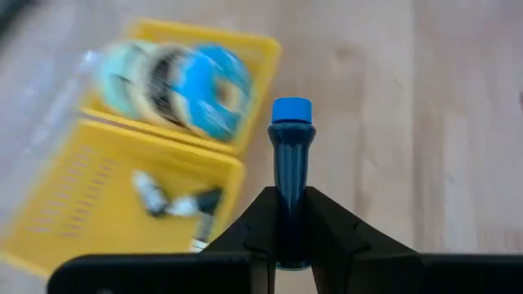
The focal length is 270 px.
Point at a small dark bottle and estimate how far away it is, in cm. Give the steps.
Location: (291, 129)
Edge pixels: (291, 97), (291, 269)
Span in the image = 269 - 97 = 172 px
Actual span ≈ 6.3 cm
Depth = focal length * actual span / span in the image = 270 * 6.3 / 172 = 9.9 cm
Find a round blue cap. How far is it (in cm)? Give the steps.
Location: (291, 107)
Edge pixels: (272, 110), (311, 110)
Span in the image = 311 - 272 = 39 px
Actual span ≈ 1.5 cm
Depth = focal length * actual span / span in the image = 270 * 1.5 / 39 = 10.4 cm
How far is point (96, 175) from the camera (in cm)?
23.5
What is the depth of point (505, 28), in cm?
28.0
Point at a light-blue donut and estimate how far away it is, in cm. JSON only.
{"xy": [213, 68], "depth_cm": 20.9}
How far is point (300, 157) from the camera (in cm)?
10.0
